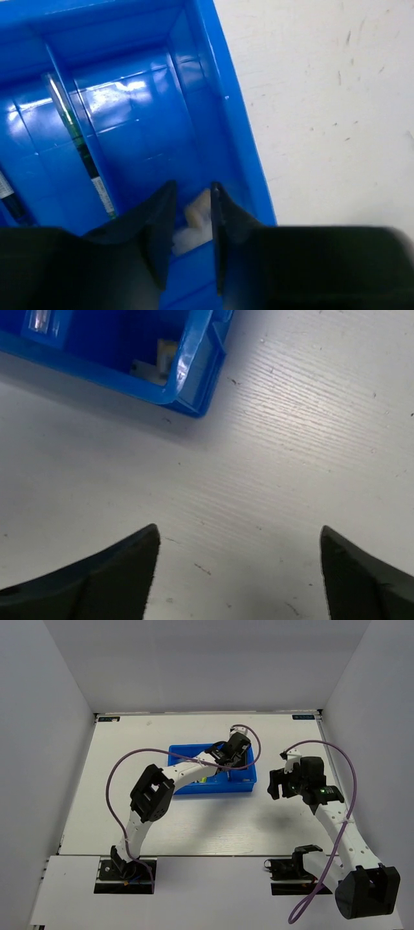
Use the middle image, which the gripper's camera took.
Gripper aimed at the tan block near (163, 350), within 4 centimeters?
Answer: No.
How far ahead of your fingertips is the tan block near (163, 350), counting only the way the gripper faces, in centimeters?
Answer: ~15.9 centimeters.
